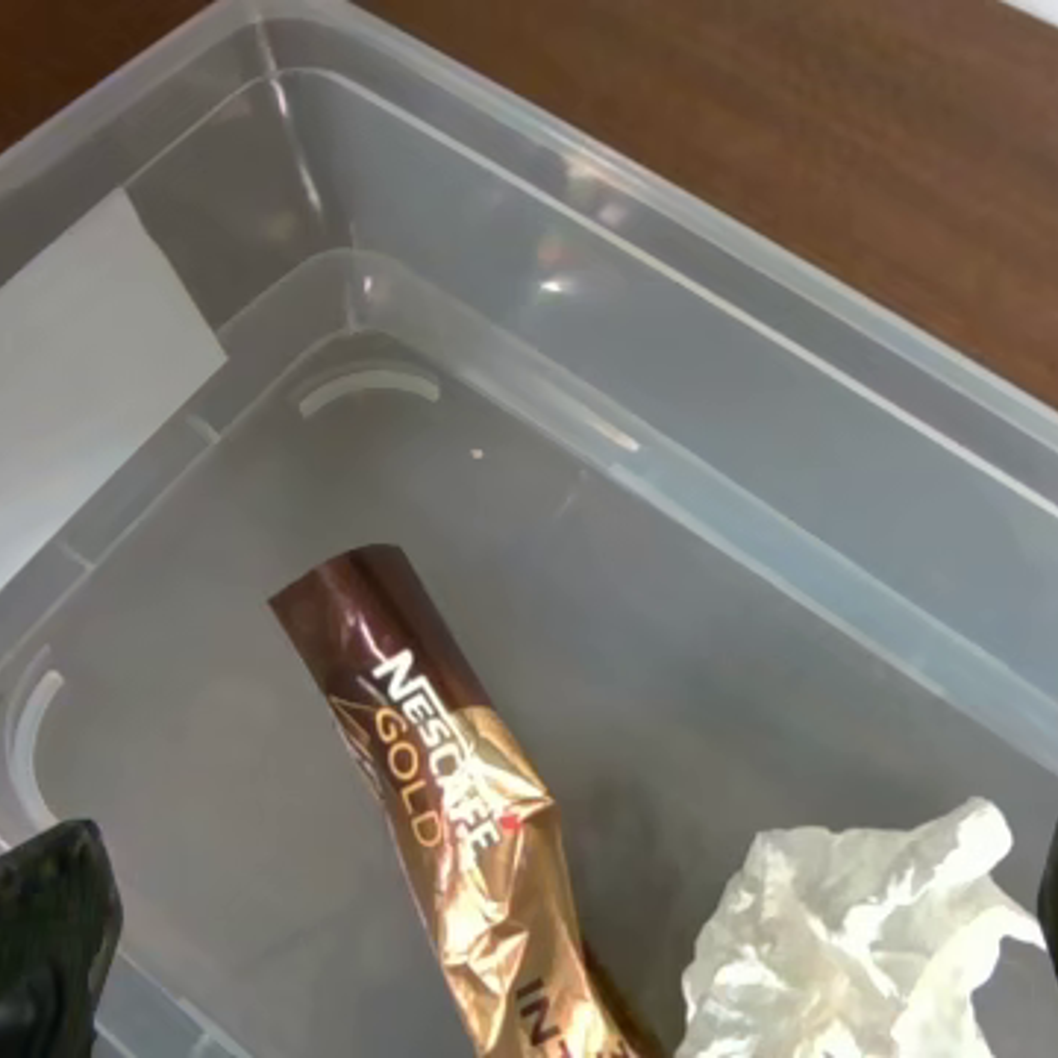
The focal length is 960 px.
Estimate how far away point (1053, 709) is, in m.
0.241
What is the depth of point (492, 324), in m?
0.272
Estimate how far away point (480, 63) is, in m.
0.334
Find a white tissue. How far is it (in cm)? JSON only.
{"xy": [850, 941], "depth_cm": 17.7}
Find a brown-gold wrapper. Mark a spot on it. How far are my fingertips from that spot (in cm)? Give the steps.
Where the fingertips would meet: at (579, 869), depth ≈ 9.5 cm
Brown-gold wrapper: at (471, 809), depth ≈ 20.6 cm
Ahead = object depth − fingertip depth = 20.6 − 9.5 = 11.1 cm
Right of the fingertips ≈ -2.4 cm
Down from the fingertips ≈ 2.6 cm
Straight-line distance = √(ahead² + right² + down²) = √(11.1² + (-2.4)² + 2.6²) = 11.7 cm
